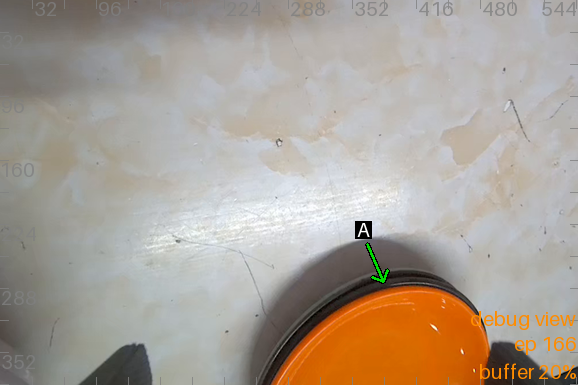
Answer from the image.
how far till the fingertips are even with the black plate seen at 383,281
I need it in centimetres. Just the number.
9.8

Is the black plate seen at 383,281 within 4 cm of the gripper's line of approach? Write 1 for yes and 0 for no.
0

